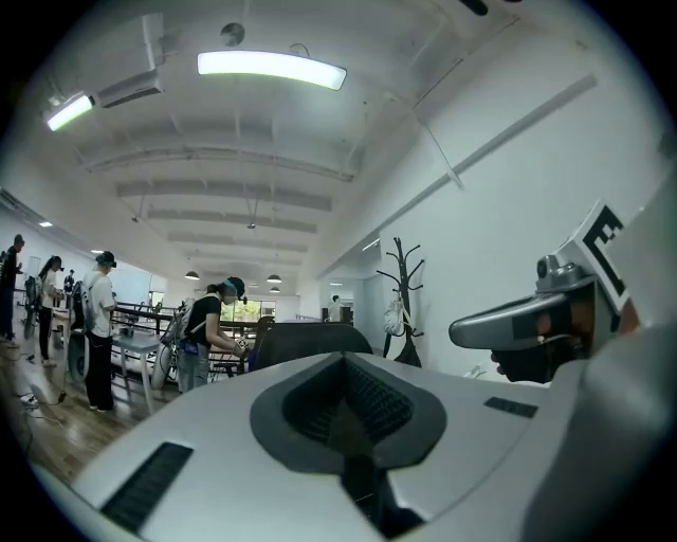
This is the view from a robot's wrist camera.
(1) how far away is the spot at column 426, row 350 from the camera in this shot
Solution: roughly 109.0 centimetres
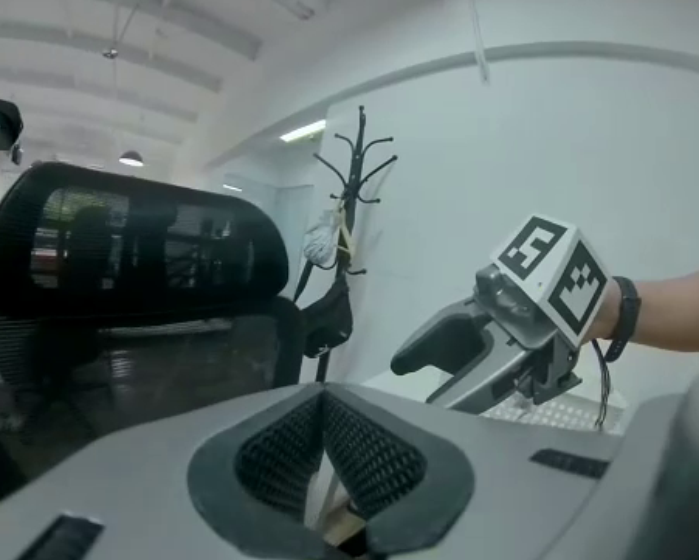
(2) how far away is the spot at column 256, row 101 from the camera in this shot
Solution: roughly 198.7 centimetres
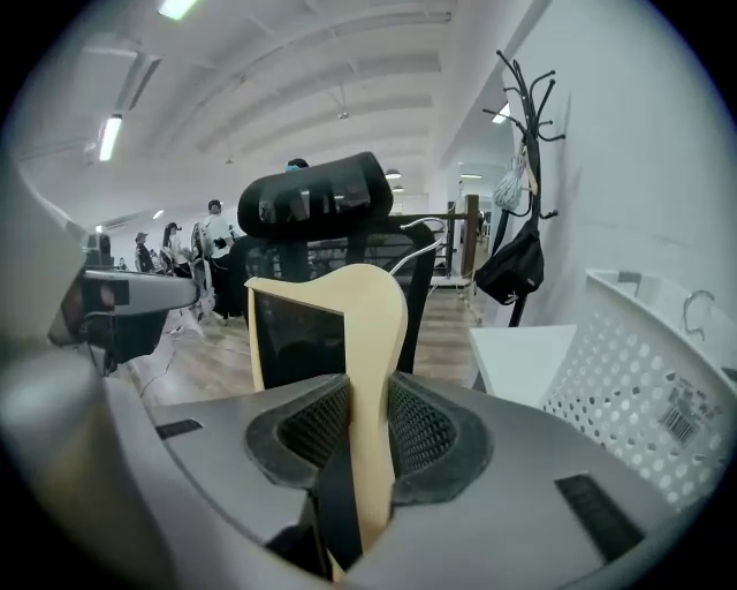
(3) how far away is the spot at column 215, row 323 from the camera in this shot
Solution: roughly 187.2 centimetres
